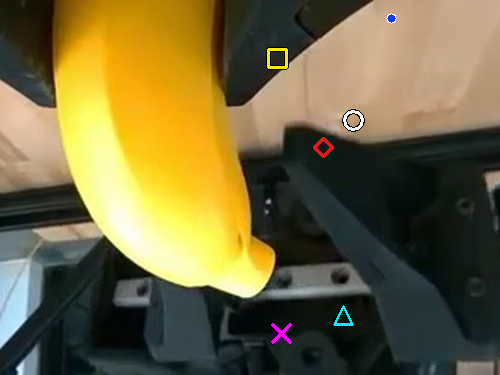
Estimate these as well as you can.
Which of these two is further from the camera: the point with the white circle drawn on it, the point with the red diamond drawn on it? I'd go with the point with the white circle drawn on it.
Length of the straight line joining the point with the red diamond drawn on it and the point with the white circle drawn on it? roughly 41.4 cm
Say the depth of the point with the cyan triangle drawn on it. The camera is 19.4 cm from the point with the cyan triangle drawn on it.
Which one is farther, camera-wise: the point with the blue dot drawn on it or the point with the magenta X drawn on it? The point with the blue dot drawn on it lies farther out.
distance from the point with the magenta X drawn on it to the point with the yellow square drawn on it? Best guess: 13.8 cm.
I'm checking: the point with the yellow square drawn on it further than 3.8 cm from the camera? yes
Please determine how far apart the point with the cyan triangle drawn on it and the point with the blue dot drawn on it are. Around 27.8 cm.
